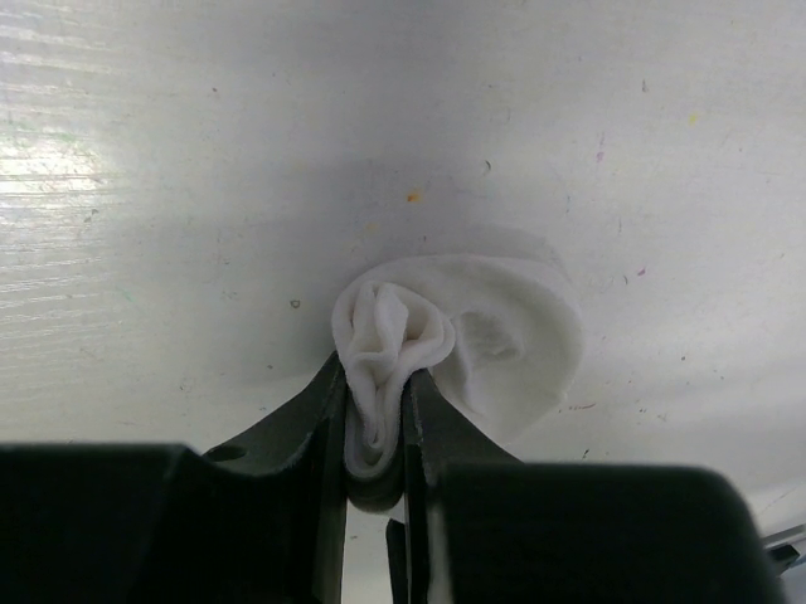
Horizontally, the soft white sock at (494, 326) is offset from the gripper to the right.
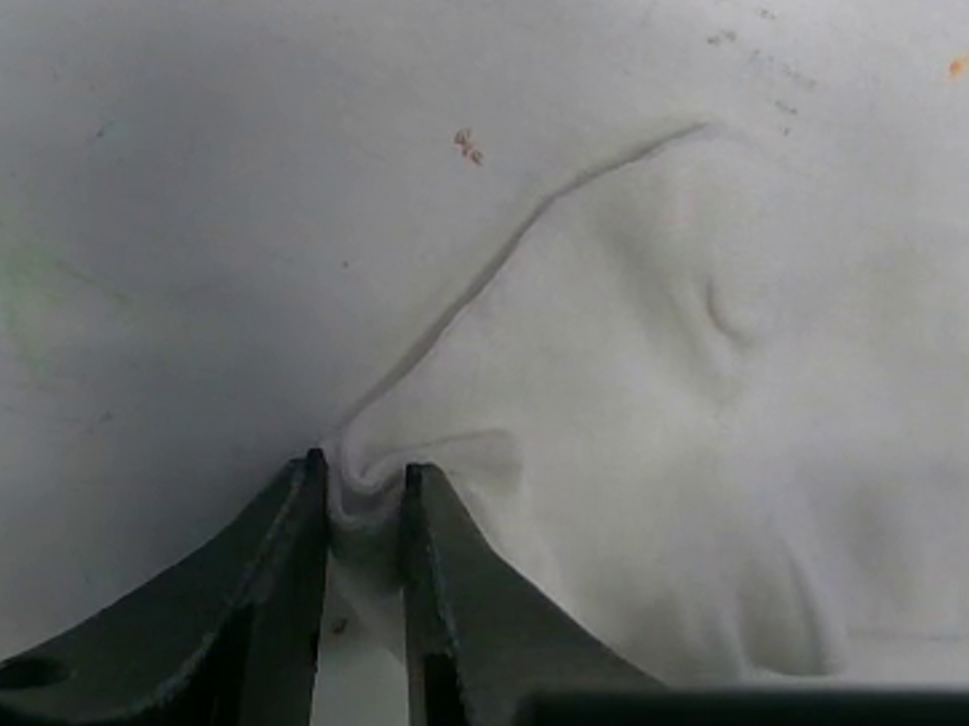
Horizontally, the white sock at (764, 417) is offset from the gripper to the right.
